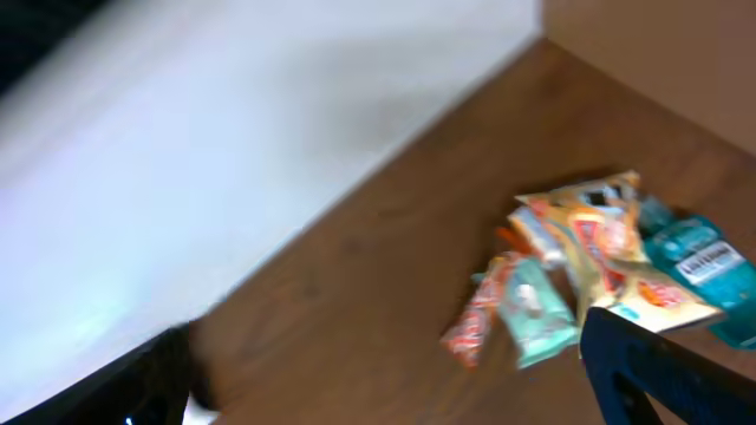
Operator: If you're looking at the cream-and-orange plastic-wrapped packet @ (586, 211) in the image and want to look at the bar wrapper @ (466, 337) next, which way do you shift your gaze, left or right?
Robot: left
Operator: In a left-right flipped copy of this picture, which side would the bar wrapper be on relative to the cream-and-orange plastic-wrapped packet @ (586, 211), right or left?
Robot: right
